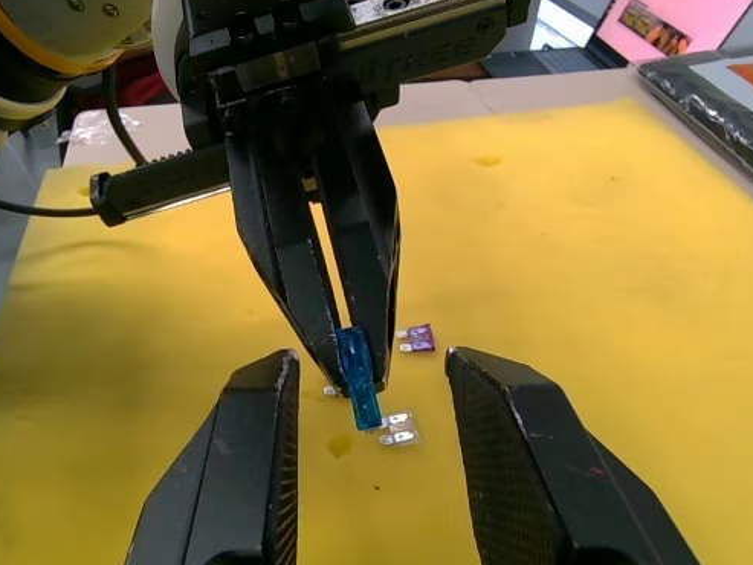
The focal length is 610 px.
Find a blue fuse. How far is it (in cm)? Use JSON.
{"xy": [353, 347], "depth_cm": 11.0}
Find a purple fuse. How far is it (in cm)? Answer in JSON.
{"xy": [420, 342], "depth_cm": 32.7}
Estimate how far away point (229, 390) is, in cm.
8.0
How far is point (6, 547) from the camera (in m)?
0.253
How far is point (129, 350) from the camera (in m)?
0.331
